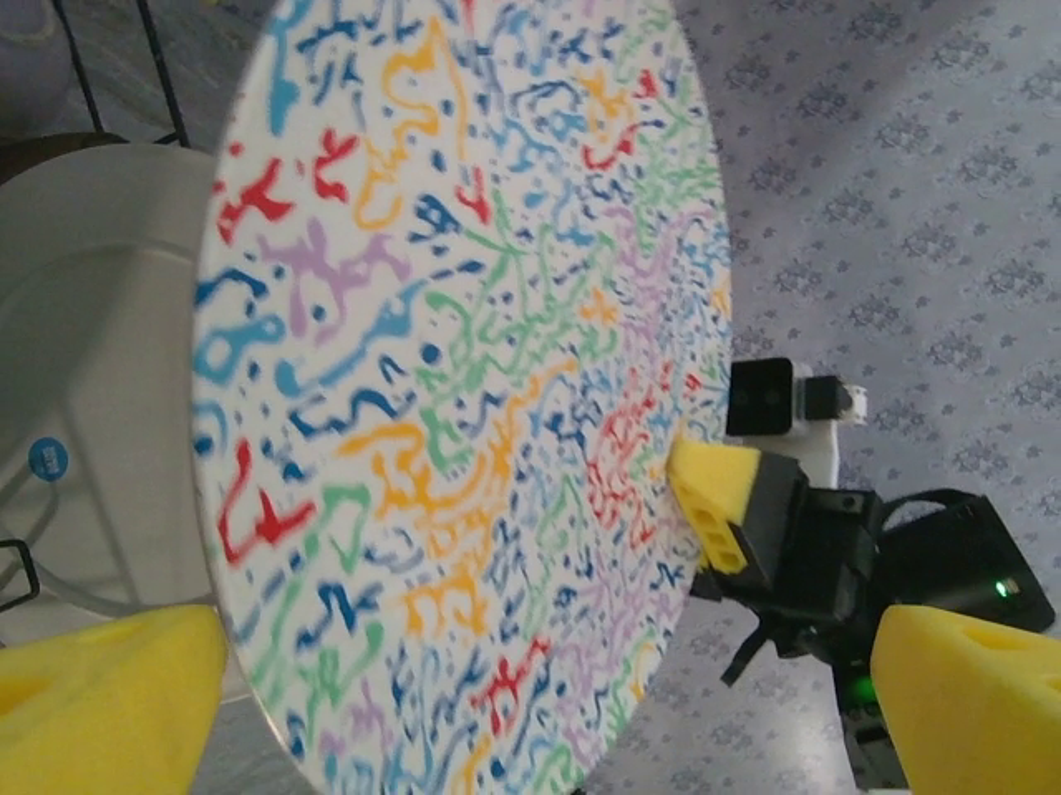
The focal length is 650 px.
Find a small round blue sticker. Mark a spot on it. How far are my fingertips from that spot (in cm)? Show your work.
Where the fingertips would meet: at (547, 643), depth: about 9.3 cm
Small round blue sticker: at (45, 456), depth: about 28.5 cm
Ahead = object depth - fingertip depth = 28.5 - 9.3 = 19.2 cm
Right of the fingertips: about -21.9 cm
Down from the fingertips: about -0.9 cm
Total distance = sqrt(ahead^2 + right^2 + down^2) = sqrt(19.2^2 + (-21.9)^2 + (-0.9)^2) = 29.1 cm
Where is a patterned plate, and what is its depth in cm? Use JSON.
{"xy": [465, 381], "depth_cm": 14.5}
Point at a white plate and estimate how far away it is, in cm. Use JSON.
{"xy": [100, 332], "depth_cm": 27.7}
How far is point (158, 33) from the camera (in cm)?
51.0
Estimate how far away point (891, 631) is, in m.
0.089
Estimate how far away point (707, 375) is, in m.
0.286
